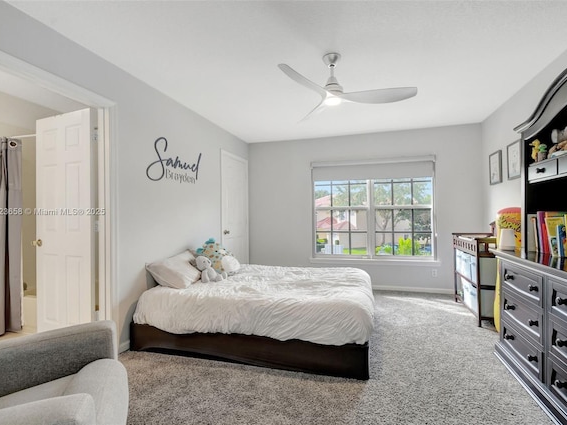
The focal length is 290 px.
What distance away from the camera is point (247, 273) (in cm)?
346

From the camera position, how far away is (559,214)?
1959 mm

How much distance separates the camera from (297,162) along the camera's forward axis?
197 inches

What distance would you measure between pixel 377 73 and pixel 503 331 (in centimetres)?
246

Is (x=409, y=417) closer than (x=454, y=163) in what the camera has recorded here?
Yes

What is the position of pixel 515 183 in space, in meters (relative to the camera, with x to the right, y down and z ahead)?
(2.58, -0.32, 3.11)

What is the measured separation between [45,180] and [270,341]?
265 centimetres

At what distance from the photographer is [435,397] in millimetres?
1865

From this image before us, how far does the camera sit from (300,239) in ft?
16.4

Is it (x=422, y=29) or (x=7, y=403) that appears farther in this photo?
(x=422, y=29)

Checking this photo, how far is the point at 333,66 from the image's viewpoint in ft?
7.84

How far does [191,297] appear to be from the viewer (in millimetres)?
2557

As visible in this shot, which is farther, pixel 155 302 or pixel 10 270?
pixel 10 270

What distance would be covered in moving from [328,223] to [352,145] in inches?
53.4

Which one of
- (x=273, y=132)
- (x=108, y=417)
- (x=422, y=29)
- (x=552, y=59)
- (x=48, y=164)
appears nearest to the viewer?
(x=108, y=417)

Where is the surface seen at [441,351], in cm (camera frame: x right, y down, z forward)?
(138, 121, 248)

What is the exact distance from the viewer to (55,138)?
291cm

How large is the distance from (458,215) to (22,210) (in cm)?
554

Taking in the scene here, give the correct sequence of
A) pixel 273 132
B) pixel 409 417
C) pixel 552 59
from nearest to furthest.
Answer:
pixel 409 417 < pixel 552 59 < pixel 273 132

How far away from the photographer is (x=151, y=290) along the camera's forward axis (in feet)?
9.03

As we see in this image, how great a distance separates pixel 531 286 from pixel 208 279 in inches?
108

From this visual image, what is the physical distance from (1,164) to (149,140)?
1594 millimetres

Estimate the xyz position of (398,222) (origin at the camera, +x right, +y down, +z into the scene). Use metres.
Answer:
(1.84, 0.16, 4.56)
